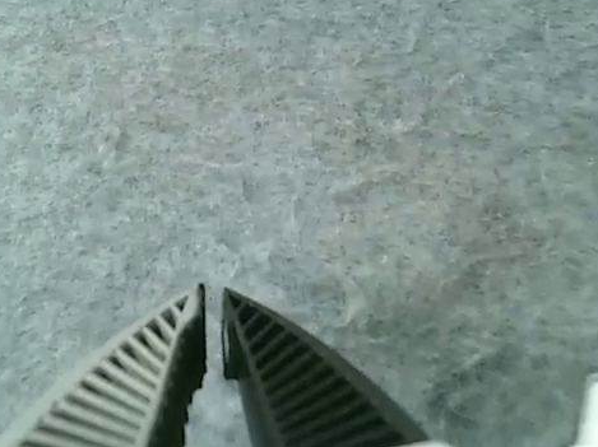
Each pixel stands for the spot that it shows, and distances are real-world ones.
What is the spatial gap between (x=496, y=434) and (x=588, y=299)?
5.3 centimetres

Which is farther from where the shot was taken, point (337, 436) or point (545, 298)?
point (545, 298)

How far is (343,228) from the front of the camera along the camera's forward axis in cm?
20.4

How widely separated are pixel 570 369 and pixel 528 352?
13 millimetres

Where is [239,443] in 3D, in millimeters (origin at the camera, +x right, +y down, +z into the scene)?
(-18, 67, 176)

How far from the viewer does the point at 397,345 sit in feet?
0.617

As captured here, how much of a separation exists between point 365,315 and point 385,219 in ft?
0.115

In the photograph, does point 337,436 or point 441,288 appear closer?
point 337,436

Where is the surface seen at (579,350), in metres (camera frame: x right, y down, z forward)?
(0.087, 0.040, 0.186)

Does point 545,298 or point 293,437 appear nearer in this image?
point 293,437

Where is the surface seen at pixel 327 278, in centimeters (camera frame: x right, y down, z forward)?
(1.0, 1.9, 19.7)

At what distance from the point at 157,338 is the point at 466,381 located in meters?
0.110

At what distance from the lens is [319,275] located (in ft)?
0.648

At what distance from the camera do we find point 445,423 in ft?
0.588

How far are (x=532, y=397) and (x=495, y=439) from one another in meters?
0.017

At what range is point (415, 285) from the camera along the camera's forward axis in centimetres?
19.5

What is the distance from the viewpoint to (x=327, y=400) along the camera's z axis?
0.096m

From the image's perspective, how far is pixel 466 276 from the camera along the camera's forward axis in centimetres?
19.5

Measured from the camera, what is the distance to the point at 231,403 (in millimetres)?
179

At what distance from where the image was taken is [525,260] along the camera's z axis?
197mm

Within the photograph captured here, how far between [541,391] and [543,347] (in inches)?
0.54
